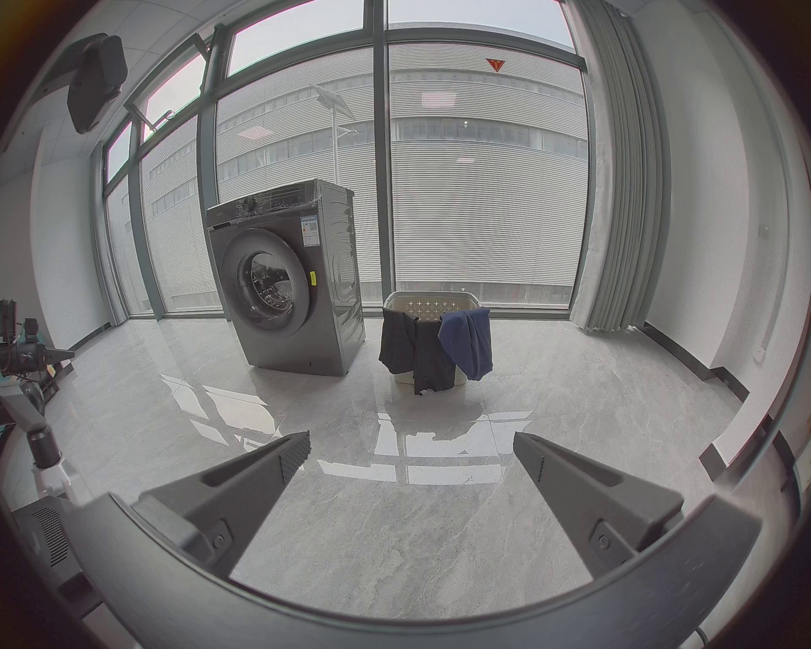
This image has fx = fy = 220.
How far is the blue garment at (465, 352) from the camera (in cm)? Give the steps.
Physical size ≈ 24.7 cm
Edge pixels: (462, 310), (467, 377)
Size in the image = √((467 - 462)² + (377 - 310)²) = 67 px
Distance from the camera = focal length × physical size / size in the image = 220 × 24.7 / 67 = 81.1 cm
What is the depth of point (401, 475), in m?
0.580
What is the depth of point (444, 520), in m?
0.452
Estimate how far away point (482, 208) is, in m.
1.321
